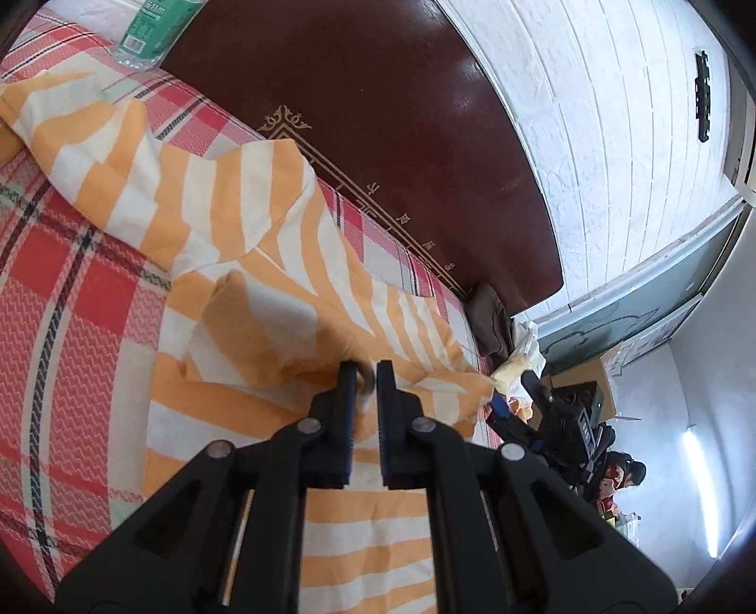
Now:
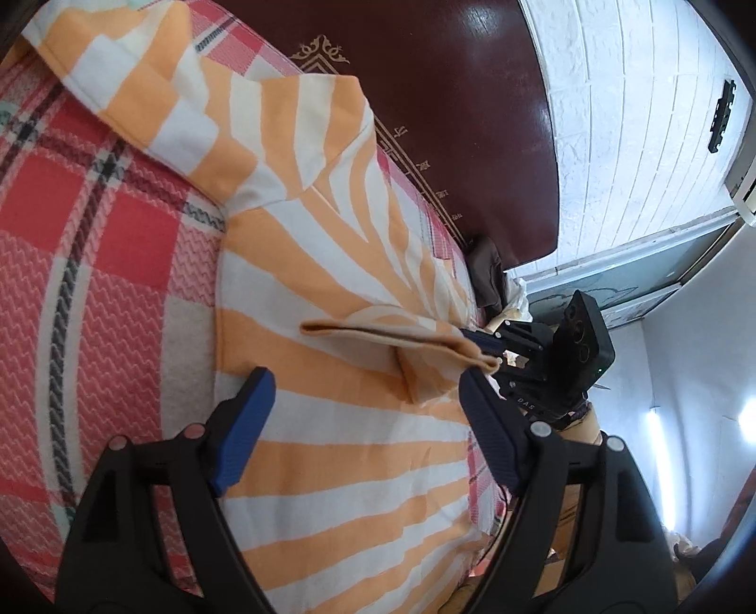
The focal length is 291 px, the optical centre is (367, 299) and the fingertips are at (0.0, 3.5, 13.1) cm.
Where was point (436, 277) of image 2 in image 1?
[405, 321]
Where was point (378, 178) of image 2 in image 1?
[332, 232]
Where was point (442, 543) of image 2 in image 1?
[422, 596]
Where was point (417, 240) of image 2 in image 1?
[384, 288]
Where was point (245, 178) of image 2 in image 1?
[181, 247]
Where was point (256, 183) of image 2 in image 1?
[190, 251]
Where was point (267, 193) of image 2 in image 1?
[199, 258]
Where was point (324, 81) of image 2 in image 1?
[264, 147]
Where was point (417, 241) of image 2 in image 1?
[383, 289]
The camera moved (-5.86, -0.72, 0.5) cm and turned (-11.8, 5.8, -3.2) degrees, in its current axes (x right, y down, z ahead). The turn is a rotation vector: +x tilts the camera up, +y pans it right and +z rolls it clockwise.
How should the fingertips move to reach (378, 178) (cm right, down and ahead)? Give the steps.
Match in image 1: (332, 232)
Lens distortion: small
Without the rotation = (332, 232) rotated by (11.8, -5.8, 3.2) degrees = (304, 160)
Disparity in x = 304 − 378 = -74 px
Pixels from centre = 304 − 367 = -63 px
Depth = (focal length × move right − pixels from centre × move ahead) / disparity = (291 × (-5.86) − (-63) × 0.5) / (-74) = (-1705.26 − (-31.5)) / (-74) = -1673.76 / (-74) = 22.6 cm
Right of the camera ≈ 0.9 cm
Down from the camera ≈ -10.0 cm
Offset = (right, down, depth) − fingertips = (0.9, -10.0, 22.6) − (0.0, 3.5, 13.1) = (0.9, -13.5, 9.5) cm
Between the fingers? no
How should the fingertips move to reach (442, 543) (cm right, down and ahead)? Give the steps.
Match in image 1: (422, 596)
Lens distortion: too large to triangulate
Depth ≈ 19.9 cm
Right of the camera ≈ 7.2 cm
Down from the camera ≈ 23.5 cm
Offset = (right, down, depth) − fingertips = (7.2, 23.5, 19.9) − (0.0, 3.5, 13.1) = (7.2, 20.0, 6.8) cm
Between the fingers? no
